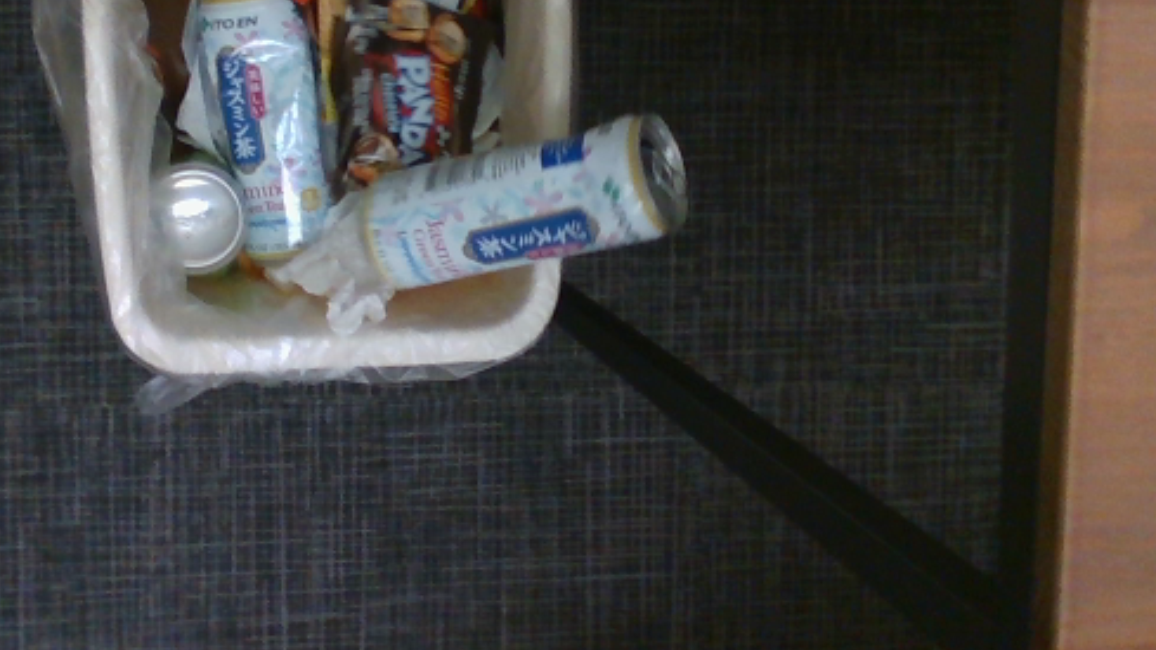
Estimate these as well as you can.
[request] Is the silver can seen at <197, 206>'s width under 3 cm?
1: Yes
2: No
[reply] 2: No
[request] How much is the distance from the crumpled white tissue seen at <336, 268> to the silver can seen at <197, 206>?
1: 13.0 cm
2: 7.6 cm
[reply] 2: 7.6 cm
